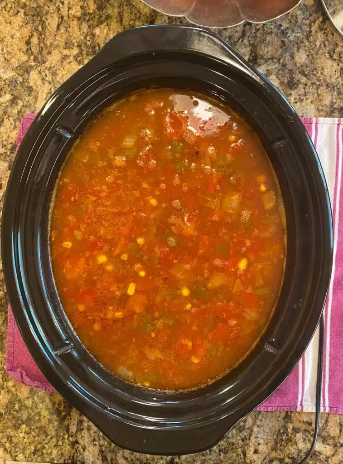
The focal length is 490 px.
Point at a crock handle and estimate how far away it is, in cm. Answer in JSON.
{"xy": [166, 43], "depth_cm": 39.4}
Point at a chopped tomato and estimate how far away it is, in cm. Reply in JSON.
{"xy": [174, 124], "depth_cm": 42.8}
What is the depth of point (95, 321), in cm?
44.3
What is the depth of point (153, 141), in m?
0.428
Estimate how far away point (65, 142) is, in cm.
41.8
